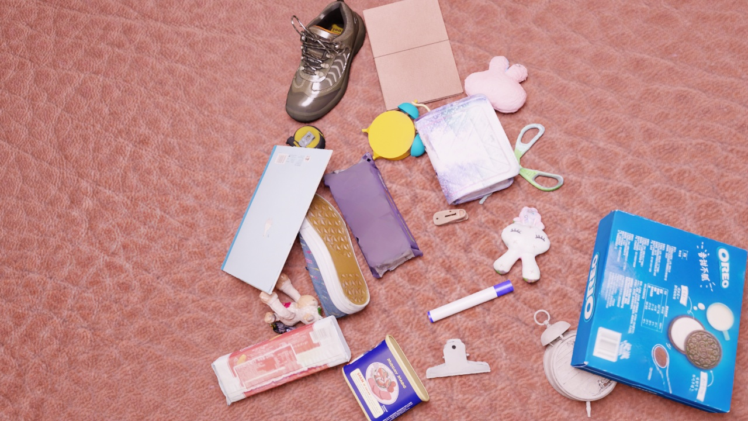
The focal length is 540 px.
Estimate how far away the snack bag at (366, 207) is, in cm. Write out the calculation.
Edge pixels: (347, 167), (399, 265)
Real span ≈ 18.8 cm
Span in the image = √((399 - 347)² + (265 - 167)²) = 111 px
Depth = focal length · real span / span in the image = 540 · 18.8 / 111 = 91.5 cm
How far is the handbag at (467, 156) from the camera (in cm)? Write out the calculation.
Edge pixels: (448, 103), (488, 194)
Real span ≈ 16.4 cm
Span in the image = √((488 - 448)² + (194 - 103)²) = 99 px
Depth = focal length · real span / span in the image = 540 · 16.4 / 99 = 89.5 cm
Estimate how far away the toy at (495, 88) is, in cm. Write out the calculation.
Edge pixels: (464, 79), (525, 79)
Real span ≈ 10.6 cm
Span in the image = 525 - 464 = 61 px
Depth = focal length · real span / span in the image = 540 · 10.6 / 61 = 93.8 cm
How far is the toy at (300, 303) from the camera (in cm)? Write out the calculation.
Edge pixels: (260, 299), (317, 300)
Real span ≈ 9.4 cm
Span in the image = √((317 - 260)² + (300 - 299)²) = 57 px
Depth = focal length · real span / span in the image = 540 · 9.4 / 57 = 89.1 cm
